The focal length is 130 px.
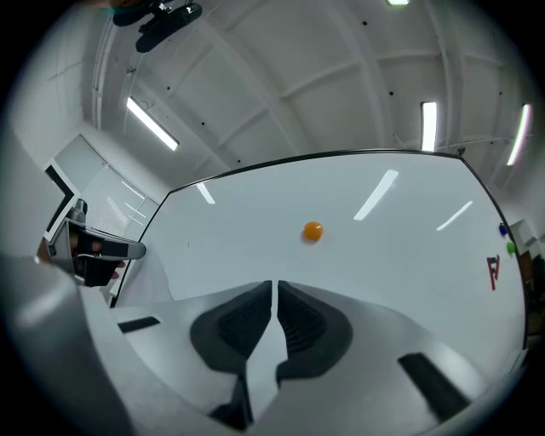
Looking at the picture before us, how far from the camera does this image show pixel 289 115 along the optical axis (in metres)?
1.95

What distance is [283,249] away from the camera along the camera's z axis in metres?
0.19

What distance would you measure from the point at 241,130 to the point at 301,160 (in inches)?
103.78

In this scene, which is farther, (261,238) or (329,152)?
(329,152)

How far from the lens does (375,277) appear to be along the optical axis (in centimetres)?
12.1

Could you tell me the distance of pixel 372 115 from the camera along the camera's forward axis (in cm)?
151.6

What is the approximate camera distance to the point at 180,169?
9.904 feet

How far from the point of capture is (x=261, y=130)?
2255 mm

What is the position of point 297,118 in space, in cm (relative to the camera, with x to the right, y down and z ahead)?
(42.4, -178.7, 198.8)

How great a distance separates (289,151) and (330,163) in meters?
2.60

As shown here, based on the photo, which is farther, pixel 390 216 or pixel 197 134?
pixel 197 134

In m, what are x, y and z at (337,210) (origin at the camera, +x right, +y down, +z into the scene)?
(0.103, -0.010, 0.196)

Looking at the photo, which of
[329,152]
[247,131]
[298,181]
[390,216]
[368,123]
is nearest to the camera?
[390,216]

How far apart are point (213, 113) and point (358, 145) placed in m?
2.94

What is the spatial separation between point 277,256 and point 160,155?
13.554ft

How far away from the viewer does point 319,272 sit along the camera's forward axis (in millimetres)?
151

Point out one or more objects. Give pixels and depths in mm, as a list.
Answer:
- small orange magnet (312, 231): 187 mm
- whiteboard (383, 256): 131 mm

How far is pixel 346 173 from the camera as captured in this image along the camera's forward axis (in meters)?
0.24
